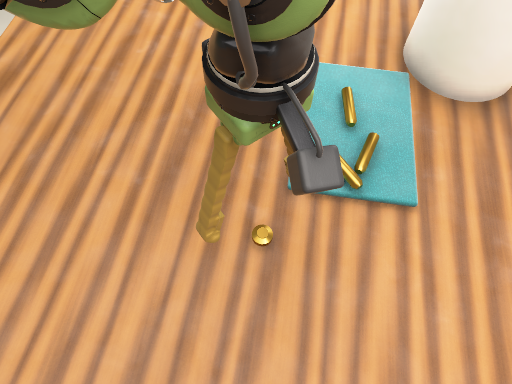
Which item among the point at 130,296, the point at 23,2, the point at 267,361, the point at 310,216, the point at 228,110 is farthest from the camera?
the point at 310,216

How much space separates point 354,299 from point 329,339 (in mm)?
54

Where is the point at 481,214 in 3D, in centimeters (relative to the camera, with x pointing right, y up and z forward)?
(29.2, -2.9, 48.1)

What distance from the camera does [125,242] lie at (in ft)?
1.49

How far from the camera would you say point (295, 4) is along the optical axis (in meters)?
0.14

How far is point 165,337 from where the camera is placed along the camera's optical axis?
15.86 inches

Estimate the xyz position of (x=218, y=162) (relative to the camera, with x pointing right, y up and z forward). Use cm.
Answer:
(-2.8, 2.2, 27.8)

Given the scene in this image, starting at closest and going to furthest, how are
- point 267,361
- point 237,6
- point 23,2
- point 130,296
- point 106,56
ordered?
1. point 237,6
2. point 23,2
3. point 267,361
4. point 130,296
5. point 106,56

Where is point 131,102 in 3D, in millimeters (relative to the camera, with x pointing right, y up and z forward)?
(-188, 135, 561)

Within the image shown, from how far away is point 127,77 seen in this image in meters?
0.58

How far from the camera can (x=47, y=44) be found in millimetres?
618

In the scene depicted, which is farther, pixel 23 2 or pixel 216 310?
pixel 216 310

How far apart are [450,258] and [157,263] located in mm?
354

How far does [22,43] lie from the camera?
2.028ft

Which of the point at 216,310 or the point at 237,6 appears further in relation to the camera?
the point at 216,310

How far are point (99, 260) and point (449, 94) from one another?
1.809 ft

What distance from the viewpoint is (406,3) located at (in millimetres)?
687

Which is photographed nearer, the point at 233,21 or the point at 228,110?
the point at 233,21

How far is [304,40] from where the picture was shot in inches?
7.64

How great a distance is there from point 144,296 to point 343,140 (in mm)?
330

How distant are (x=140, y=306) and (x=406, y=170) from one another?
1.236ft

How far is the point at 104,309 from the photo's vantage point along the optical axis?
1.364 feet

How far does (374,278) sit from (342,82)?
304 millimetres
